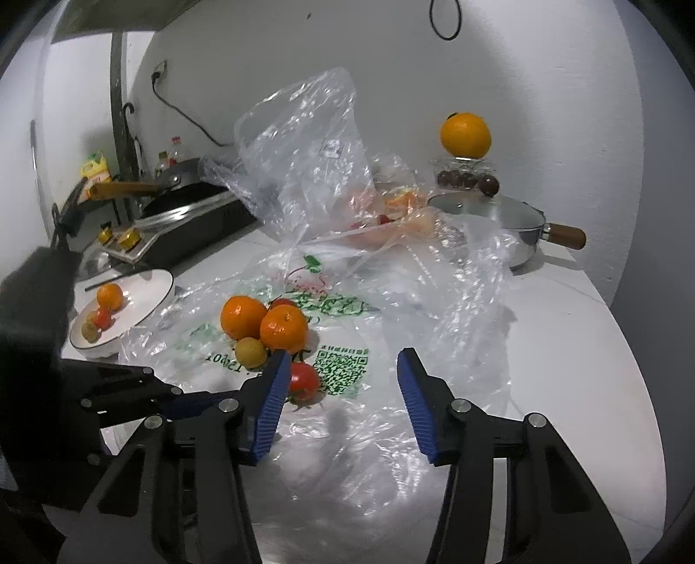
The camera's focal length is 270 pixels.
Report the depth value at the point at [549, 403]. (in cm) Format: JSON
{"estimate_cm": 13.7}

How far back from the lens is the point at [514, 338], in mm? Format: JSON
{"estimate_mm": 201}

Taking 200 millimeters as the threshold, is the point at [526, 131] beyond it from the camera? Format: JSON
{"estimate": true}

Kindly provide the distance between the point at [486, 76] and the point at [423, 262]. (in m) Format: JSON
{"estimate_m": 0.532}

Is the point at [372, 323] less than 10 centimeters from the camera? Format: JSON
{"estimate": false}

